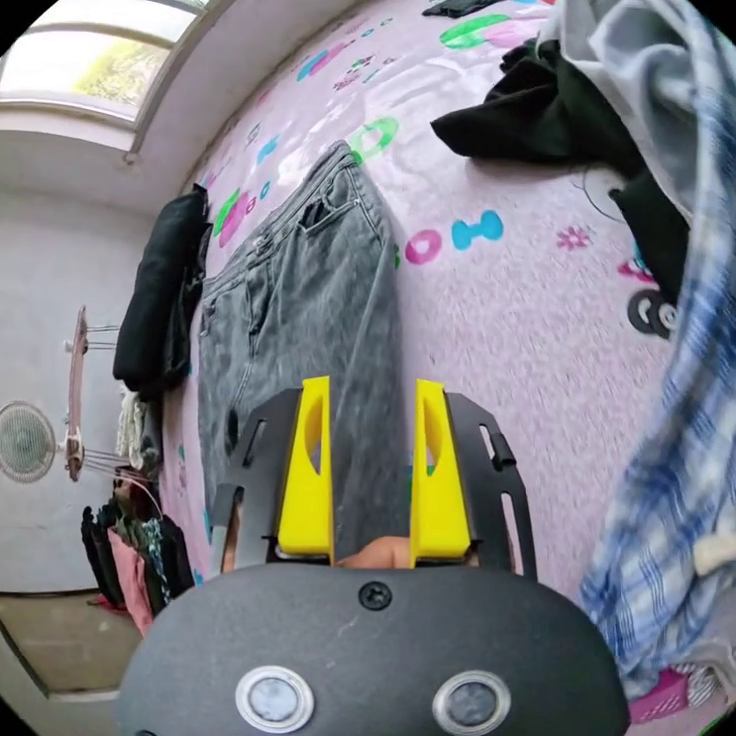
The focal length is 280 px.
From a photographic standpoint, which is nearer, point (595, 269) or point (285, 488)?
point (285, 488)

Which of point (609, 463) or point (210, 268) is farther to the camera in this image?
point (210, 268)

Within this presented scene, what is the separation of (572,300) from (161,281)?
753 mm

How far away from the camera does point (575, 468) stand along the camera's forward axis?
138 millimetres

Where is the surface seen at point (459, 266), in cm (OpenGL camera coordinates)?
(7.3, 8.1, -20.7)

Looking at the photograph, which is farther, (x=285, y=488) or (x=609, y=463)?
(x=609, y=463)

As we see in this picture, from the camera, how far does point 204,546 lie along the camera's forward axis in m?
0.48

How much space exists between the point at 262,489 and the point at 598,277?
0.720 ft

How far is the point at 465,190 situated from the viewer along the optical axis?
210 mm

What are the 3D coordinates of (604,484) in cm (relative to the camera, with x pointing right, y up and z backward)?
(14.6, -7.0, -12.4)

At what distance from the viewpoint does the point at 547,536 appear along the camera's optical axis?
0.14 m

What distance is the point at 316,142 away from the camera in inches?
14.39

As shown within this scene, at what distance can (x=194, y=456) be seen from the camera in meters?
0.51

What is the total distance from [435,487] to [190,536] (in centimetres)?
77.2

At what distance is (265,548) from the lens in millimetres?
55

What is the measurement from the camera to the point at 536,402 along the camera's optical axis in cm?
16.1

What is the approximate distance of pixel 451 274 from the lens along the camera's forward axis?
21.1 centimetres

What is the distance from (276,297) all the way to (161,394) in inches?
29.32

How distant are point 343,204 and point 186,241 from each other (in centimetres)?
55.5

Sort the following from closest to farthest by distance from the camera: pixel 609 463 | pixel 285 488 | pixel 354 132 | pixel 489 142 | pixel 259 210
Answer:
pixel 285 488
pixel 609 463
pixel 489 142
pixel 354 132
pixel 259 210

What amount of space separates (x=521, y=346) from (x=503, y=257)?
0.228 feet

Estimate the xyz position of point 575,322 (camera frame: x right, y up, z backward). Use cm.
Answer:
(13.5, 3.1, -15.1)

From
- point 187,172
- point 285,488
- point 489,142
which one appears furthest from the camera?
point 187,172
